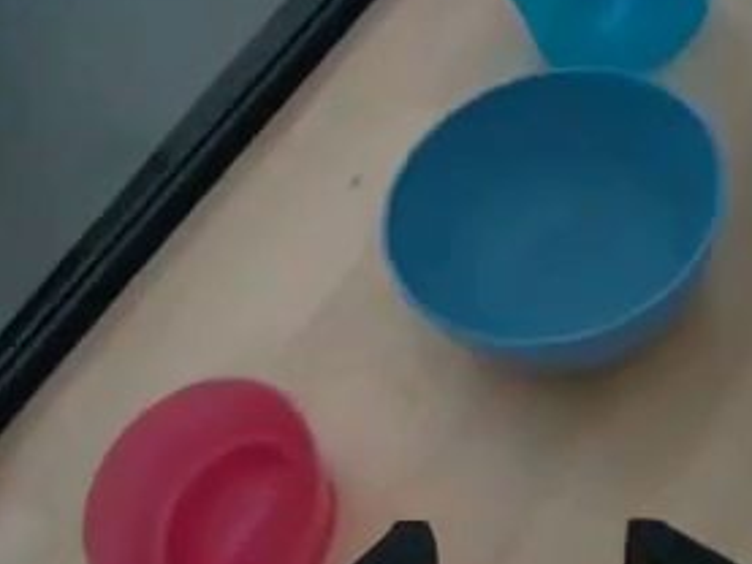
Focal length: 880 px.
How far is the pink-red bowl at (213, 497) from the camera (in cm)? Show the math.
Real span ≈ 11.3 cm
Edges: (88, 501), (332, 501)
Apparent span = 332 - 88 = 244 px
Depth = focal length · real span / apparent span = 880 · 11.3 / 244 = 40.8 cm
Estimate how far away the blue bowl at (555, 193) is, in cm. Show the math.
Real span ≈ 14.5 cm
Edges: (386, 219), (720, 219)
Apparent span = 720 - 386 = 334 px
Depth = focal length · real span / apparent span = 880 · 14.5 / 334 = 38.2 cm
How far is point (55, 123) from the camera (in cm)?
189.1
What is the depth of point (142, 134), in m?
1.787
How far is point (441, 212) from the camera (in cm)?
41.2
